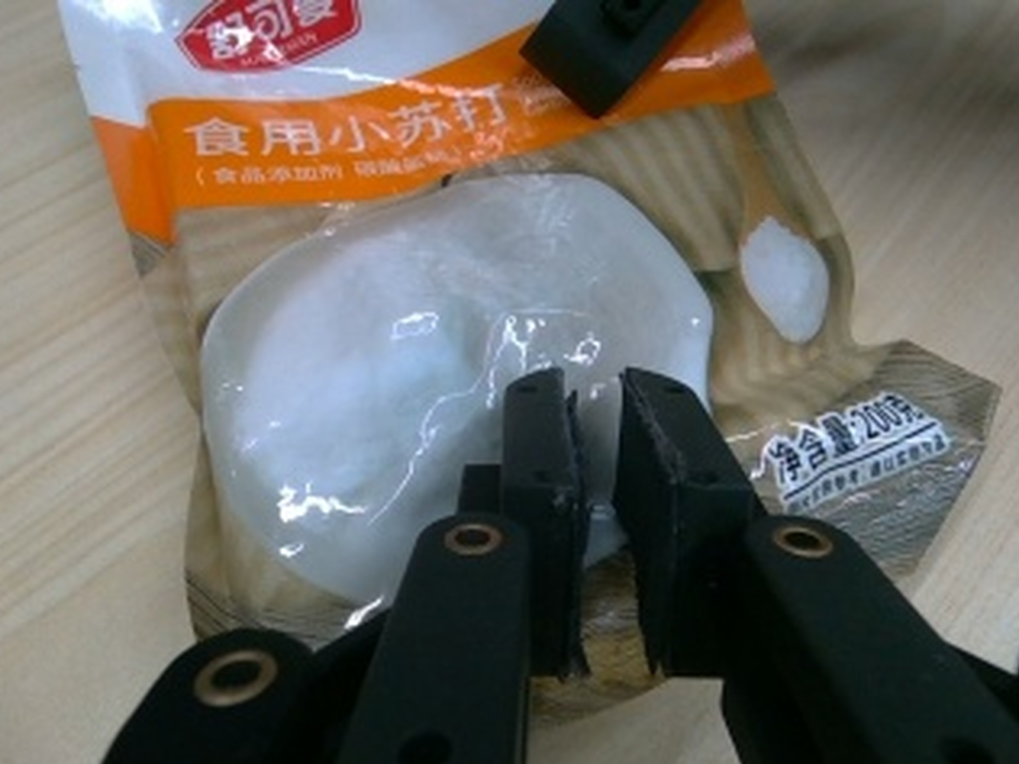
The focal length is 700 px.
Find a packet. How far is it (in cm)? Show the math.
Position in the image: (398, 220)
Opposite edges: (172, 361), (946, 361)
Apparent span = 946 - 172 = 774 px
Actual span ≈ 14.2 cm
Depth = focal length * actual span / apparent span = 700 * 14.2 / 774 = 12.8 cm
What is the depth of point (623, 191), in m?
0.138
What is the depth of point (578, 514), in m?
0.075
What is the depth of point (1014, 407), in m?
0.143
